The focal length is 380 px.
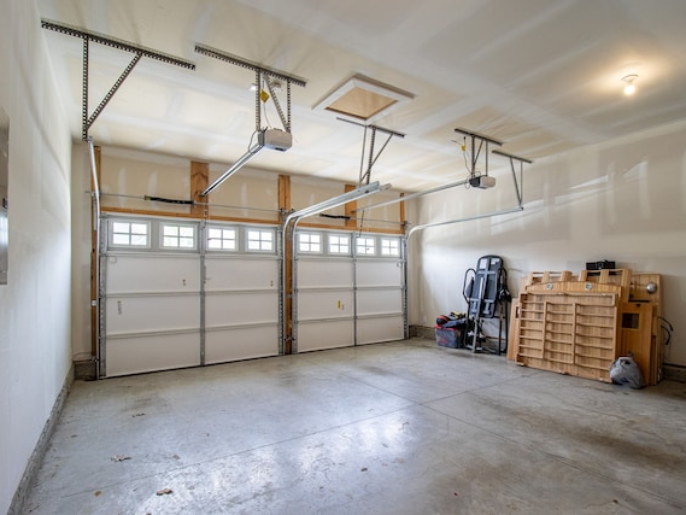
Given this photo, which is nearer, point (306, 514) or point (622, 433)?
point (306, 514)

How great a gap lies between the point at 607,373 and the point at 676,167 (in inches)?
110

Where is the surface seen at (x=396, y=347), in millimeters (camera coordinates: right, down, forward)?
(1032, 1751, 7421)

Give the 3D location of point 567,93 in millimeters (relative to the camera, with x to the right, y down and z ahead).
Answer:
(2322, -1697, 3930)

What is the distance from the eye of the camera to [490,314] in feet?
22.4

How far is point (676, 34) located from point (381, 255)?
577 cm

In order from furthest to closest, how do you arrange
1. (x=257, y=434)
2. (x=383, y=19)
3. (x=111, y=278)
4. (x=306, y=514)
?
(x=111, y=278)
(x=257, y=434)
(x=383, y=19)
(x=306, y=514)

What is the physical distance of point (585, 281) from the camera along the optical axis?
17.8 feet

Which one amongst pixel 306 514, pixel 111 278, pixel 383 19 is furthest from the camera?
pixel 111 278

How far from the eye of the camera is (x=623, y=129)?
496 cm

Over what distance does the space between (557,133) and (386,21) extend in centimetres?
337

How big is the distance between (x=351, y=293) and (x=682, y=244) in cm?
513

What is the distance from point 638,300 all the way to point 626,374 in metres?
1.12

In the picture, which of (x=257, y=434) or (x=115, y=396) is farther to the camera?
(x=115, y=396)

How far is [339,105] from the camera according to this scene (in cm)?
423

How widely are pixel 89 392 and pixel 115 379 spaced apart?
64 cm

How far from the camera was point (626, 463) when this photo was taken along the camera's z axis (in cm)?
272

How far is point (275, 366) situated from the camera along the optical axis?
6016 mm

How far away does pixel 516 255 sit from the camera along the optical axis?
6.64 m

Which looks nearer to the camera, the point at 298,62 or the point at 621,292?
the point at 298,62

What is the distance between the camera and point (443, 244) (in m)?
8.09

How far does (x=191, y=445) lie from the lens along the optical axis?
319 centimetres

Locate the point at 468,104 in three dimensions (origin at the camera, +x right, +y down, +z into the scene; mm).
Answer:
(1379, -1682, 4191)
